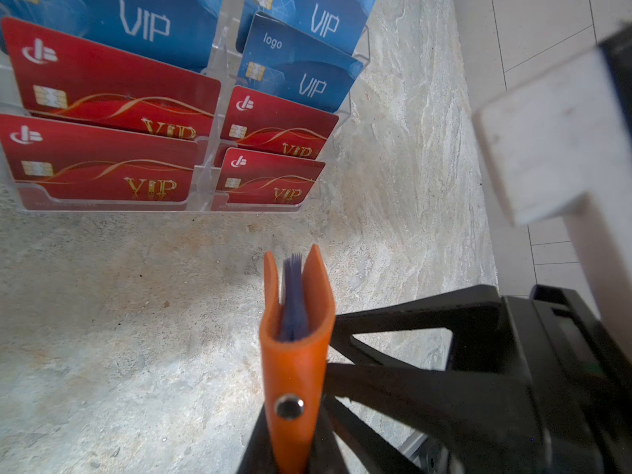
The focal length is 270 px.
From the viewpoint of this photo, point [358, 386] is 9 cm away.
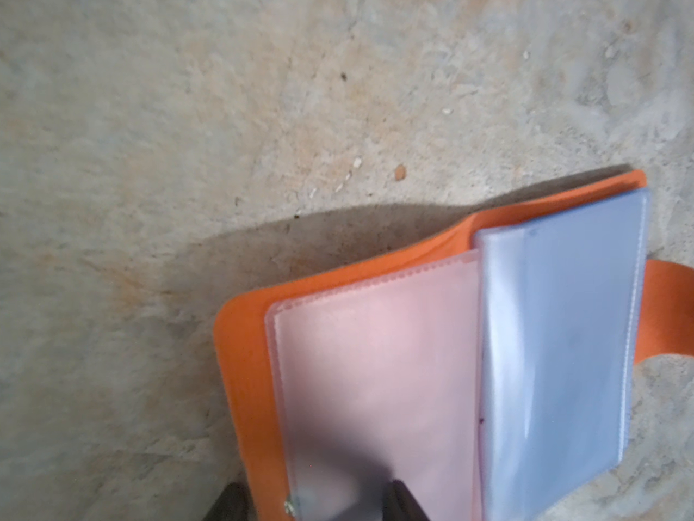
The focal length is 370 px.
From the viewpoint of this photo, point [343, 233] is 9 cm away.
